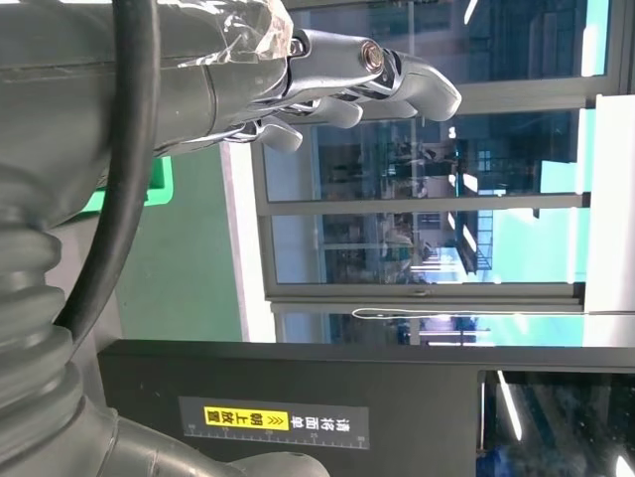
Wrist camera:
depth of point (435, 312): 8 ft
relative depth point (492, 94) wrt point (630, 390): 6 ft
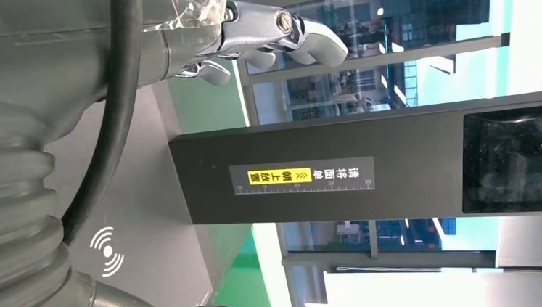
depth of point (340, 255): 10 ft
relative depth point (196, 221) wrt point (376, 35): -6 ft
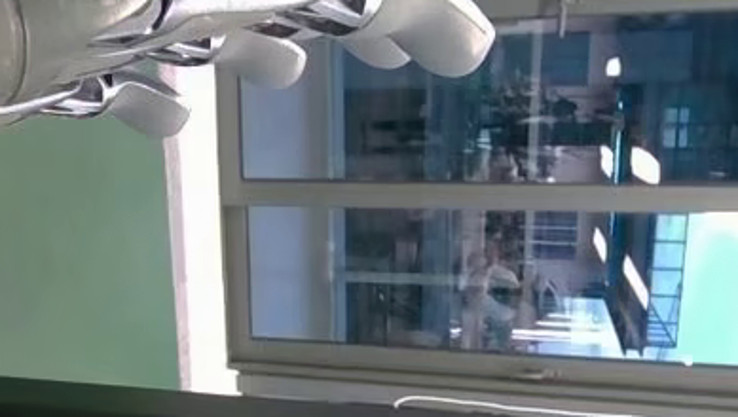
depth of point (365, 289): 9 ft
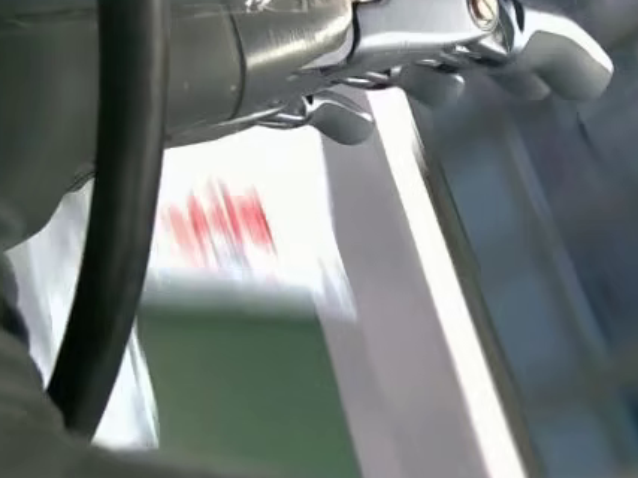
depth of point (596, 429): 7 ft
